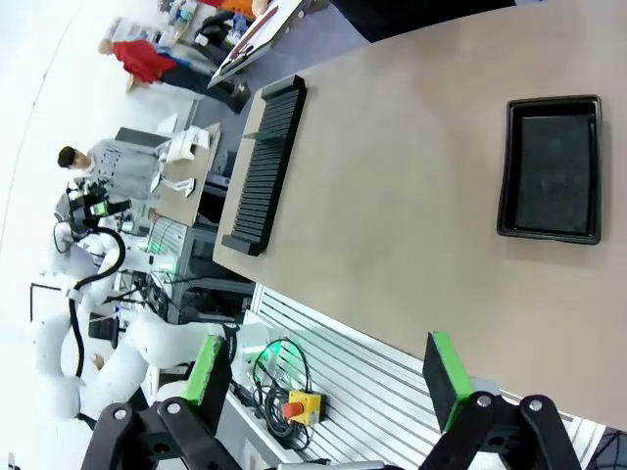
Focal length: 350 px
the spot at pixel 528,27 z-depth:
41.1 cm
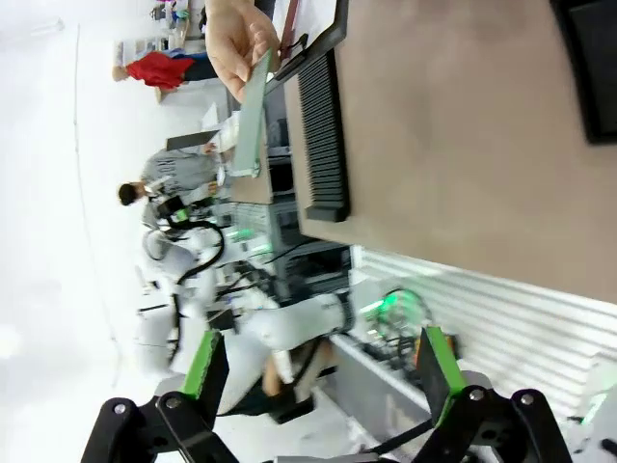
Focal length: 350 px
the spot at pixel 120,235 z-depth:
437.9 cm
